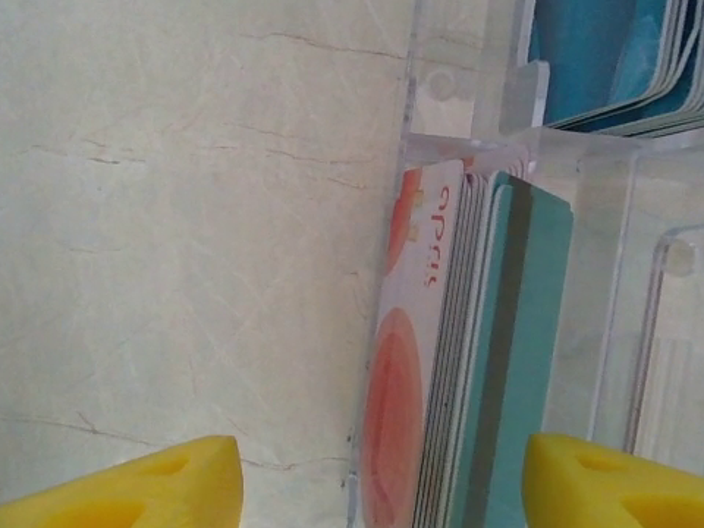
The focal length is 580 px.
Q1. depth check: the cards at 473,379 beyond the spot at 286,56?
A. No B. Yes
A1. A. No

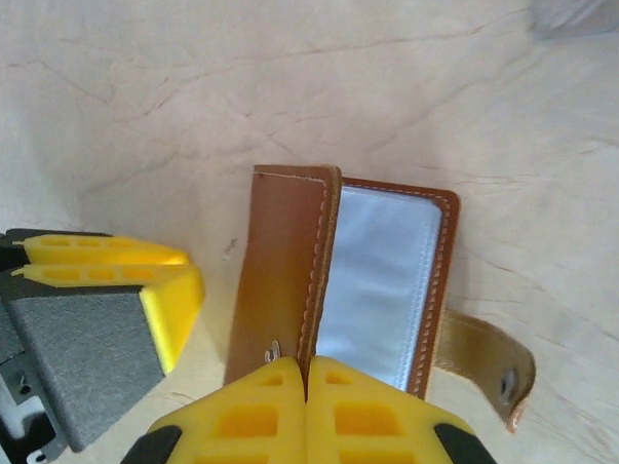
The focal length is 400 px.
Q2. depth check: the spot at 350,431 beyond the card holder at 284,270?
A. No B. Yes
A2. A. No

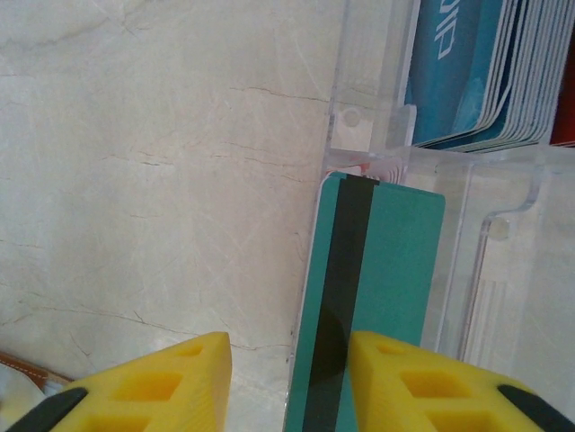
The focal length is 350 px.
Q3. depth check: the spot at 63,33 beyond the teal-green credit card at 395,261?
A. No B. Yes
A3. B. Yes

